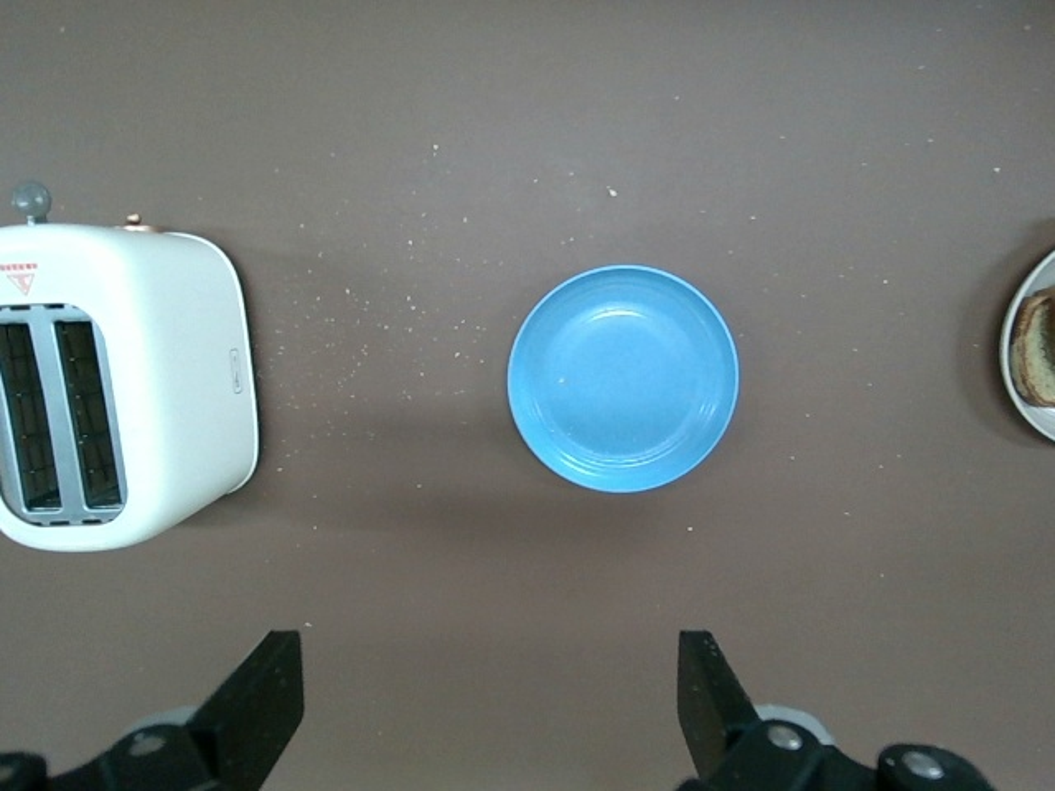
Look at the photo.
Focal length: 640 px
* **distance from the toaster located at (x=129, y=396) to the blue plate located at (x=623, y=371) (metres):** 0.375
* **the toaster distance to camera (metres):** 0.415
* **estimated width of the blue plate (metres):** 0.196
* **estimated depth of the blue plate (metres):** 0.562
